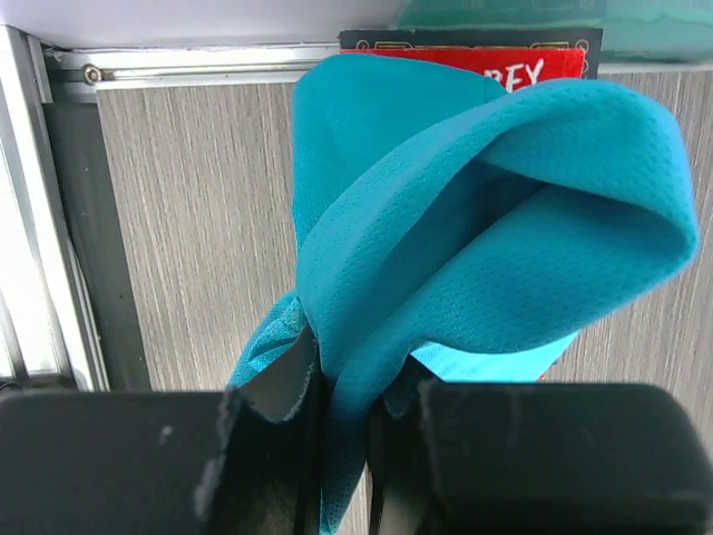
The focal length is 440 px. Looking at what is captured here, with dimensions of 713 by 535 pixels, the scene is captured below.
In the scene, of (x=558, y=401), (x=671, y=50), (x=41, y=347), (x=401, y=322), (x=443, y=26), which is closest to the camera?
(x=558, y=401)

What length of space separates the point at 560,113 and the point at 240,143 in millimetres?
220

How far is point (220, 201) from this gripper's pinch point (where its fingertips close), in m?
0.165

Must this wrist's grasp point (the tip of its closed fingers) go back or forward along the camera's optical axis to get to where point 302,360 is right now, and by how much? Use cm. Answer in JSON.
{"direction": "back", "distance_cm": 4.5}

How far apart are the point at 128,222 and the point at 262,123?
10.6 centimetres

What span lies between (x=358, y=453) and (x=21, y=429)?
0.079 m

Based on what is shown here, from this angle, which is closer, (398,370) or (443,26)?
(398,370)

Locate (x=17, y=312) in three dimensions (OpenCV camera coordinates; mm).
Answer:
(-224, 28, 285)

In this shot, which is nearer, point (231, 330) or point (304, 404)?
point (304, 404)

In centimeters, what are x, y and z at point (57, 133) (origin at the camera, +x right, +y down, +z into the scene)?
(-19.1, -8.7, 27.5)

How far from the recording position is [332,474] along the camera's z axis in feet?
0.332

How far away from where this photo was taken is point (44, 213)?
0.268m

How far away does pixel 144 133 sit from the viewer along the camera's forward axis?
0.263 metres

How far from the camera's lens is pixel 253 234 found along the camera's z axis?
0.284 meters

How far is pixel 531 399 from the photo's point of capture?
3.3 cm

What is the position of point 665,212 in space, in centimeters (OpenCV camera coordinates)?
(5.7, -1.1, 7.9)

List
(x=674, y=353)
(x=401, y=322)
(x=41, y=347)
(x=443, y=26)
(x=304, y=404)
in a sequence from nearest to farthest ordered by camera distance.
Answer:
(x=304, y=404), (x=401, y=322), (x=443, y=26), (x=41, y=347), (x=674, y=353)

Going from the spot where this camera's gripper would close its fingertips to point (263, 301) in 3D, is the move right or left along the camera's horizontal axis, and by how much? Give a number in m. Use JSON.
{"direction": "left", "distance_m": 0.060}

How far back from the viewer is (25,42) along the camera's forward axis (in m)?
0.251

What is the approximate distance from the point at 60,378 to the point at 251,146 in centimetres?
21.0

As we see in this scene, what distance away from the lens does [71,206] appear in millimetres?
287

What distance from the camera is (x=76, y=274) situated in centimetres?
29.0

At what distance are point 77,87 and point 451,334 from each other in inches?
11.97

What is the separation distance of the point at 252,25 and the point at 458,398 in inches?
10.15

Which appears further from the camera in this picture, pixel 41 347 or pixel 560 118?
pixel 41 347

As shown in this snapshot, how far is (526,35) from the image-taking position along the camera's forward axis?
23.0cm

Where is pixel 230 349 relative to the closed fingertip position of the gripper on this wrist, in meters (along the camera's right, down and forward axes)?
(-0.085, 0.037, 0.154)
